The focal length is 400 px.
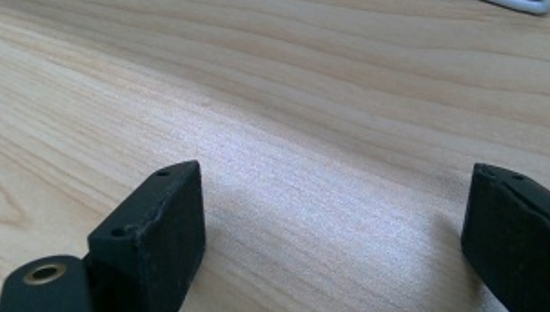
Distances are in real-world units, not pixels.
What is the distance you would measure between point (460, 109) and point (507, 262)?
0.209 feet

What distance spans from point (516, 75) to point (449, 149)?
4.1 centimetres

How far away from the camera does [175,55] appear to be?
0.142m

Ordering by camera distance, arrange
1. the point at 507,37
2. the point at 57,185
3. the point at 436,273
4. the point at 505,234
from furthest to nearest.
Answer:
the point at 507,37, the point at 57,185, the point at 436,273, the point at 505,234

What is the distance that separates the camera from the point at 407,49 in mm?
138

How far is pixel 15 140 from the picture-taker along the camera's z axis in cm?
12.7

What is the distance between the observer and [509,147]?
115 millimetres

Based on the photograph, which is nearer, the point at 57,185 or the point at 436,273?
the point at 436,273

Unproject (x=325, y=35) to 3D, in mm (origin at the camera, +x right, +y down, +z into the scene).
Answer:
(19, -43, 144)

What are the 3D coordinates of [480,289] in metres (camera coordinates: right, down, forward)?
(0.052, 0.034, 0.095)

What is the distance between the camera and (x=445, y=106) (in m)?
0.125

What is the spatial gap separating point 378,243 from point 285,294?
0.028 meters

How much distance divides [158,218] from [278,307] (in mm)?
43

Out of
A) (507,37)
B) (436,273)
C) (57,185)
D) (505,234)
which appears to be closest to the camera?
(505,234)

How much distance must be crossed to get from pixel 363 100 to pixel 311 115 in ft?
0.060

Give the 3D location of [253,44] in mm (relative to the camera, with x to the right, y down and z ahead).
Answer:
(-7, -39, 143)

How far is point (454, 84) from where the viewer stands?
129 millimetres

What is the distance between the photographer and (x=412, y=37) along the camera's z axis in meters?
0.141

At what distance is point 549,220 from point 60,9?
17.2cm

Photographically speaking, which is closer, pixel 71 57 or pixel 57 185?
pixel 57 185

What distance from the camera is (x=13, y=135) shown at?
0.128 meters

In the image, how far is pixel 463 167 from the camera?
11.3 cm

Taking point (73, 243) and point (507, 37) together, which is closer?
point (73, 243)
